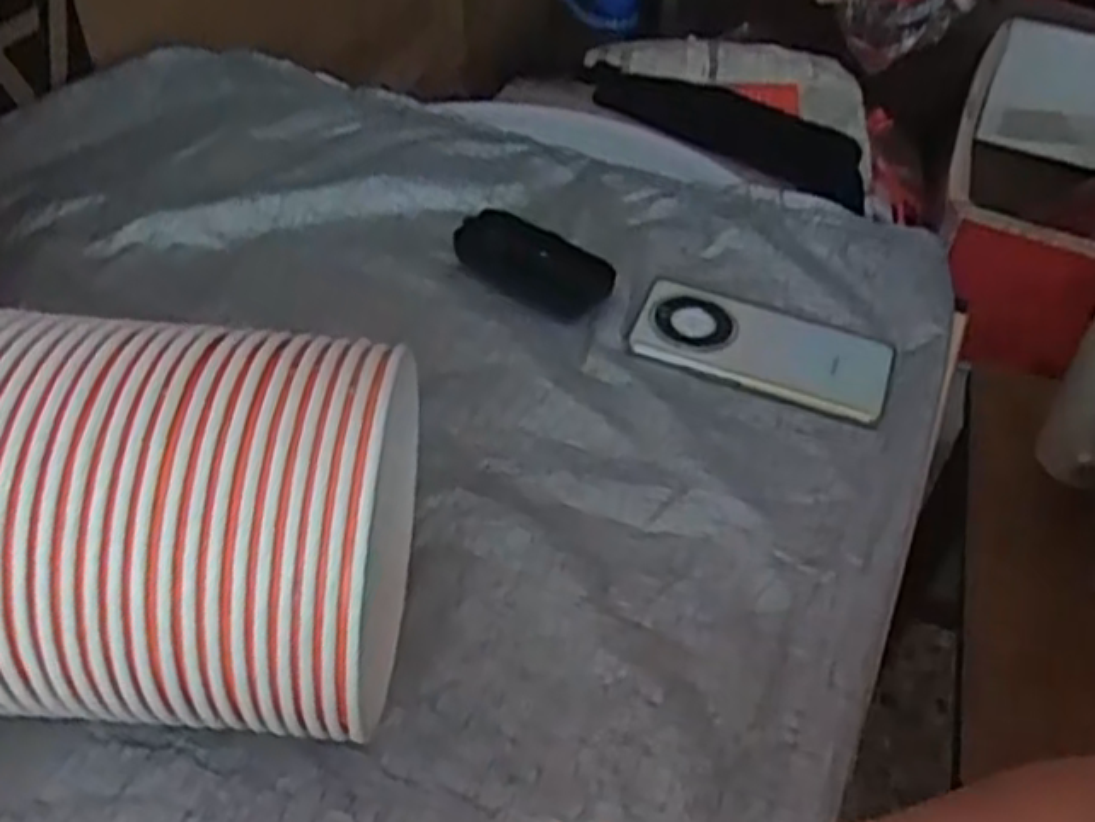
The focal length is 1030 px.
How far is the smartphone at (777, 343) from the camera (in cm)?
66.0
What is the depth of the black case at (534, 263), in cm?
69.3
